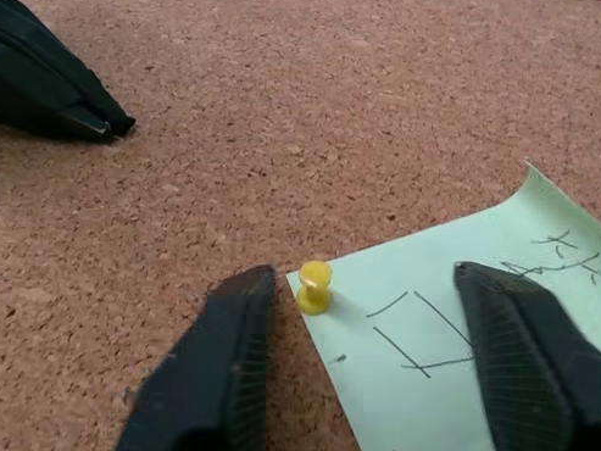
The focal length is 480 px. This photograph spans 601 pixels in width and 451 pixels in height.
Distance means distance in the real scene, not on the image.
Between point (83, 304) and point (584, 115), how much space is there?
0.153 metres

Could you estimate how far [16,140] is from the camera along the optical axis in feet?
0.469

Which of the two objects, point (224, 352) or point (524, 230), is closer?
point (224, 352)

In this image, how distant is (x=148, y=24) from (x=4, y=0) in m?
0.059

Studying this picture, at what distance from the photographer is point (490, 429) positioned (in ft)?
0.287

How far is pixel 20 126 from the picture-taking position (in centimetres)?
14.0

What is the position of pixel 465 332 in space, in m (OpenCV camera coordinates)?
(0.034, 0.022, 0.098)

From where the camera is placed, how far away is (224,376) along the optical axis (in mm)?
70

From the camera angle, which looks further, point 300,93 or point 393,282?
point 300,93

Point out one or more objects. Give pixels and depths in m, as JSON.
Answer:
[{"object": "green note", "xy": [434, 402], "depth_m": 0.089}, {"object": "yellow pushpin", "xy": [313, 287], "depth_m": 0.095}]

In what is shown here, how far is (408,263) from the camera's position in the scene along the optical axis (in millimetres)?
111

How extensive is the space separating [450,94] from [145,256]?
0.352ft

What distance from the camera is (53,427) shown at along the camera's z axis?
3.48 inches

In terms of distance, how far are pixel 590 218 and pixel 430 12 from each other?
116 mm

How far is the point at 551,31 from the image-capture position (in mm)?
183

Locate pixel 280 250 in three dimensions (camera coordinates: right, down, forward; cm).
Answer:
(-0.5, 0.6, 11.5)

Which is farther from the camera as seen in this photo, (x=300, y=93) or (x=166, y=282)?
(x=300, y=93)

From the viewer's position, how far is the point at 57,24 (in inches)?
7.40
